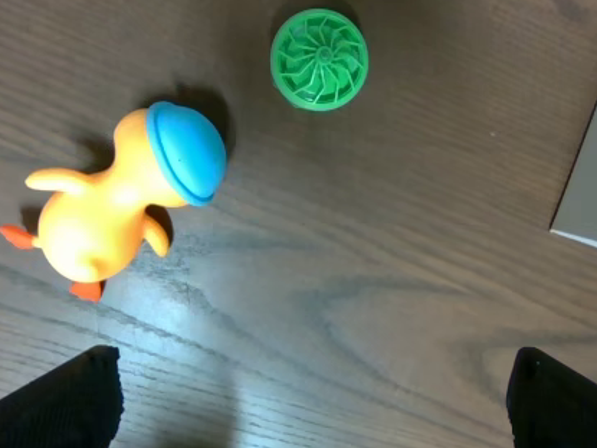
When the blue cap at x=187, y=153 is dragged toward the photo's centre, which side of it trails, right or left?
Left

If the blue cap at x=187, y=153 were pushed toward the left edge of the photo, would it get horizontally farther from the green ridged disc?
Yes

